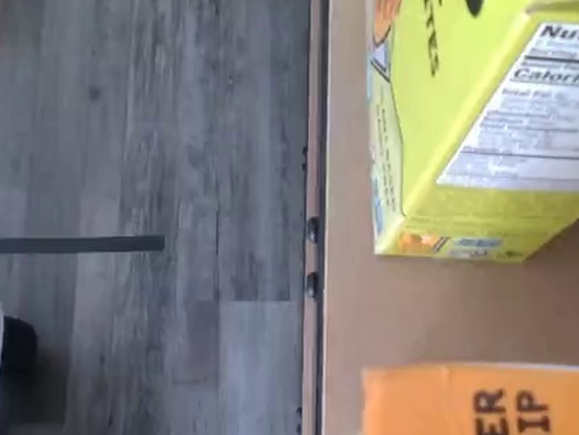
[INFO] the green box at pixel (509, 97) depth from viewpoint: 6 inches
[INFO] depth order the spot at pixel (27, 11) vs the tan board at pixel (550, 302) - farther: the spot at pixel (27, 11)
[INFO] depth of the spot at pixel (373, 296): 11 inches
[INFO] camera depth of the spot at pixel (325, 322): 10 inches
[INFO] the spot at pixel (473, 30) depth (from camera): 6 inches
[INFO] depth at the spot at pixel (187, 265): 40 inches
